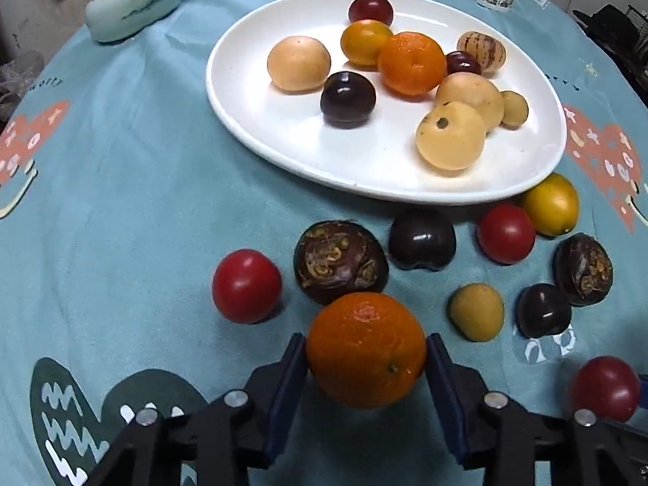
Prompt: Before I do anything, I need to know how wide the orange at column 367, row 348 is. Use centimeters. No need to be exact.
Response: 4 centimeters

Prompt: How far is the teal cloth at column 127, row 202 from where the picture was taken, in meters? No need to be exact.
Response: 0.14 meters

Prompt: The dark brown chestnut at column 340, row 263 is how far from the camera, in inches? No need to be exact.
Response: 5 inches

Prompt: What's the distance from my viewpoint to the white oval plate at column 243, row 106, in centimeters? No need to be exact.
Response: 16 centimeters

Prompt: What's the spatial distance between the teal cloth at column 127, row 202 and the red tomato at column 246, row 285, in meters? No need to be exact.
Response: 0.10 meters

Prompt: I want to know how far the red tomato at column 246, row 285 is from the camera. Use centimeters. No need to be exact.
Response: 12 centimeters

